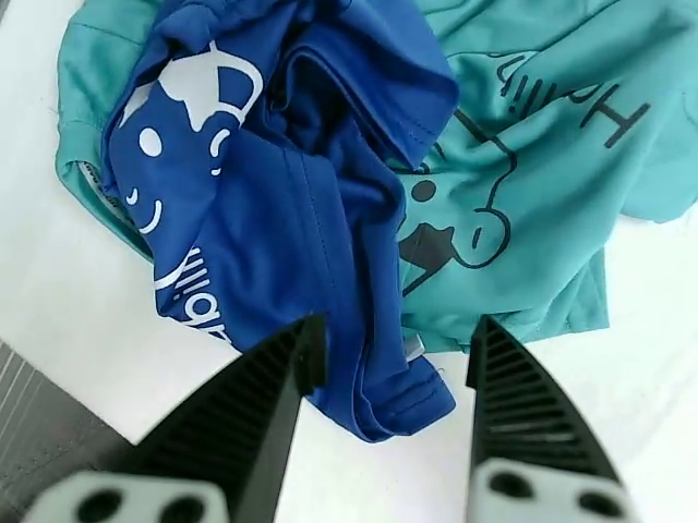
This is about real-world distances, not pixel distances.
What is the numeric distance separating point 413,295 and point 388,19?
0.114 metres

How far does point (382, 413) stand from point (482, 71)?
0.538 ft

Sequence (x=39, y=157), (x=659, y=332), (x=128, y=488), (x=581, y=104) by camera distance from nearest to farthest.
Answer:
(x=128, y=488)
(x=581, y=104)
(x=659, y=332)
(x=39, y=157)

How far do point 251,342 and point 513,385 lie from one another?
0.139m

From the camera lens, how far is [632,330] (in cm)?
22.2

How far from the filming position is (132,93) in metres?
0.220

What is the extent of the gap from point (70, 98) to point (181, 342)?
0.136 meters

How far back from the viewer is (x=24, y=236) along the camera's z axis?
0.287 m

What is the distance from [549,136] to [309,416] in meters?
0.175

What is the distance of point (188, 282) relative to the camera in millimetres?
218

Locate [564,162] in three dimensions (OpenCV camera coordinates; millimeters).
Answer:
(81, -38, 188)

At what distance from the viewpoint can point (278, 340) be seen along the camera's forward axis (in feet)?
0.390

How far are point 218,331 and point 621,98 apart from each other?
0.183 metres

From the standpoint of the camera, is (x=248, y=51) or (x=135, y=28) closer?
(x=248, y=51)

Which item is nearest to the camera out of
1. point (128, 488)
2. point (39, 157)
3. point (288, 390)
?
point (128, 488)

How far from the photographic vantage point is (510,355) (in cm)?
11.0

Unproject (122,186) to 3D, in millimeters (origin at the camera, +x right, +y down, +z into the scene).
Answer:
(-98, -32, 212)

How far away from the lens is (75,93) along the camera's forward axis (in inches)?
9.71

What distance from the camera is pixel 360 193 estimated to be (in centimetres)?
20.8

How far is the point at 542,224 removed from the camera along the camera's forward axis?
0.648 ft

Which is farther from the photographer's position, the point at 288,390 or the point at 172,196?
the point at 172,196

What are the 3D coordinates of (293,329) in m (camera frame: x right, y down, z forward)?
(-0.015, 0.017, 0.126)
